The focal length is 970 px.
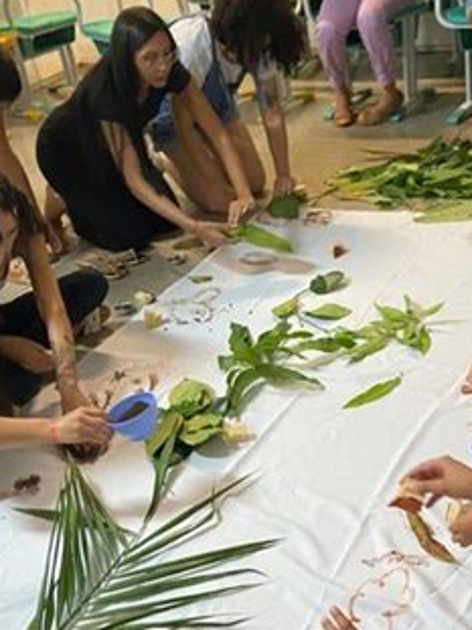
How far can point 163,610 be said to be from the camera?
6.28ft

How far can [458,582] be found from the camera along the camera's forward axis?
186 centimetres

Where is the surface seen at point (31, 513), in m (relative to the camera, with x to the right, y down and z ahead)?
(-0.48, 0.47, 2.30)

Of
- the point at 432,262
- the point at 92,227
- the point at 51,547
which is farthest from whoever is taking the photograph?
the point at 92,227

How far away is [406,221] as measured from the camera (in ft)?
11.3

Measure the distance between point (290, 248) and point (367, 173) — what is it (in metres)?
0.75

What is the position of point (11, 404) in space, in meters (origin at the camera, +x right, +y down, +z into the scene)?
(-0.58, 0.23, 2.56)

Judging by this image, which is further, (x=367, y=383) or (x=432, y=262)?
(x=432, y=262)

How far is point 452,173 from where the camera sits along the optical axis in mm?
3732

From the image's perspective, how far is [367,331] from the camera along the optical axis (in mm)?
2774

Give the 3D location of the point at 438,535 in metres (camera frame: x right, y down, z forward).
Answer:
(0.43, 0.46, 1.99)

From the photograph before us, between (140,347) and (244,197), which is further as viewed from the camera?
(244,197)

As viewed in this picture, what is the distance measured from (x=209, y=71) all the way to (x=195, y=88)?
0.18 m

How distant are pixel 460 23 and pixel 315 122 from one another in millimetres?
884

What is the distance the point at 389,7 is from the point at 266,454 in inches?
112

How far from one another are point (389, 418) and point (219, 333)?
738mm

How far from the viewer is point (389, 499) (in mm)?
2128

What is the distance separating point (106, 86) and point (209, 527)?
1779 mm

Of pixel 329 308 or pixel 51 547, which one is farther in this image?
pixel 329 308

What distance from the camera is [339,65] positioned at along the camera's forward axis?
4.69 m

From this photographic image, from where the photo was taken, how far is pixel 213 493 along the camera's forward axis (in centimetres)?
226

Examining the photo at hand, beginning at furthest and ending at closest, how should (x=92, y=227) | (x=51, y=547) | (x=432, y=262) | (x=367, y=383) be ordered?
(x=92, y=227), (x=432, y=262), (x=367, y=383), (x=51, y=547)

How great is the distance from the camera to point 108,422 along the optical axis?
7.77 feet
